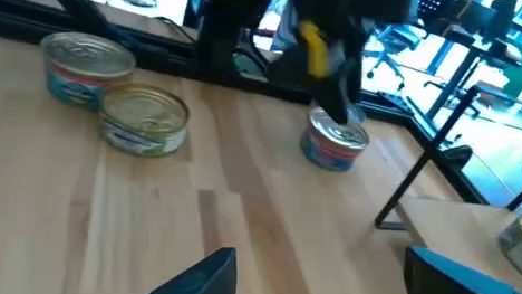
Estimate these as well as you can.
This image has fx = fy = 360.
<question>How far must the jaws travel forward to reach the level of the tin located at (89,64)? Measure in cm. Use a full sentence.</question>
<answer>Only counting the approach direction, the tin located at (89,64) is forward of the fingertip plane by 29 cm.</answer>
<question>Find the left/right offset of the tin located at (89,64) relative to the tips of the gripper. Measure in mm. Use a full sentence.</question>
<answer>To line the gripper up with the tin located at (89,64), it needs to move 216 mm left.</answer>
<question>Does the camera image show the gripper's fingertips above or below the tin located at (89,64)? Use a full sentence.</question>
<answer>In the camera image, the gripper's fingertips are below the tin located at (89,64).</answer>
